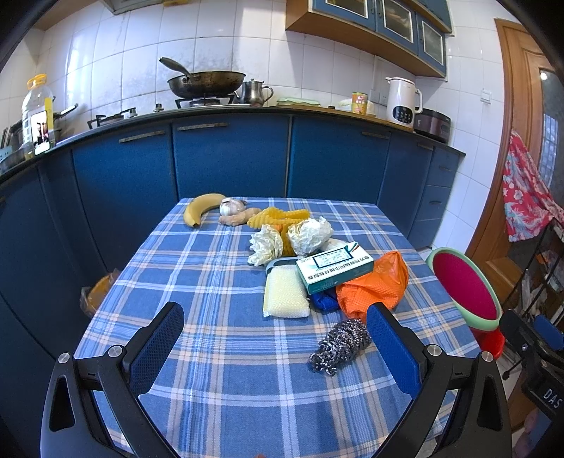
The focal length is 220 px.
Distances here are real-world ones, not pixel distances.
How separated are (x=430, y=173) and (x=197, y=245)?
1.25 m

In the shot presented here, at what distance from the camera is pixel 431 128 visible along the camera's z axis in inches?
39.43

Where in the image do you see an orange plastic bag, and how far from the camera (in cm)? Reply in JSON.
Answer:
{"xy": [373, 285], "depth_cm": 24.1}

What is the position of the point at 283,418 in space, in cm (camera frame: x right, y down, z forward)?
(0.6, 16.4, 15.0)

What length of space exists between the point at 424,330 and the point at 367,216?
339 mm

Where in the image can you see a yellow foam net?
(278, 215)

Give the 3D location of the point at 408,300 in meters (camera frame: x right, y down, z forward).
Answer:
(0.200, 0.091, 0.280)

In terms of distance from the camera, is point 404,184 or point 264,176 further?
point 404,184

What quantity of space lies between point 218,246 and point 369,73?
1.49 meters

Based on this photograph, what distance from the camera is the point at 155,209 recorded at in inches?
25.68

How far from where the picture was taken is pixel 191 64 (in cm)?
77.2

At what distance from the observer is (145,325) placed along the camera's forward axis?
22.2 cm

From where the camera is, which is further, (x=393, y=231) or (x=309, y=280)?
(x=393, y=231)

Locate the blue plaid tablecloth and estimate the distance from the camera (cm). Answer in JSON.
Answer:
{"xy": [219, 282], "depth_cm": 30.4}

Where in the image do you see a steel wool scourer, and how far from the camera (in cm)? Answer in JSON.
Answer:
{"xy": [340, 346], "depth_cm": 18.9}

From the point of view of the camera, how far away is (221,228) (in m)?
0.43

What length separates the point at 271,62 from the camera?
0.89 meters

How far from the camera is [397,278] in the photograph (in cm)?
26.0

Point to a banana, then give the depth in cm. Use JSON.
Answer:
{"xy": [200, 208], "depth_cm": 46.5}

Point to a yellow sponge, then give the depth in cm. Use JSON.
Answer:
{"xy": [285, 296], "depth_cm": 26.2}

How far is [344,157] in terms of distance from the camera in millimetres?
774

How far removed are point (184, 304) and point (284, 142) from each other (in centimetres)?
60.6

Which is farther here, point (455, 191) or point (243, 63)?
point (455, 191)
